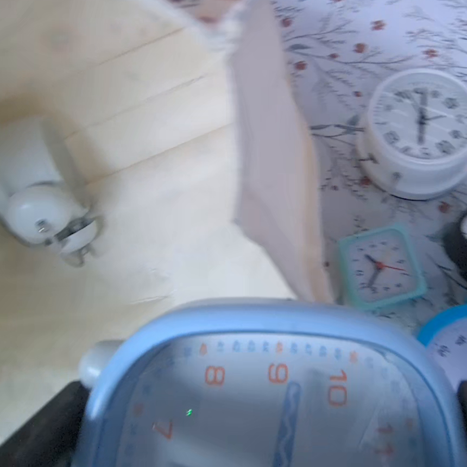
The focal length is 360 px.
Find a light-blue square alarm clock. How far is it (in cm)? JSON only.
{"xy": [384, 280], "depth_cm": 31.1}
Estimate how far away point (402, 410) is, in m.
0.090
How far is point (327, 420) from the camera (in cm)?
9.0
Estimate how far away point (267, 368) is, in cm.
9.3
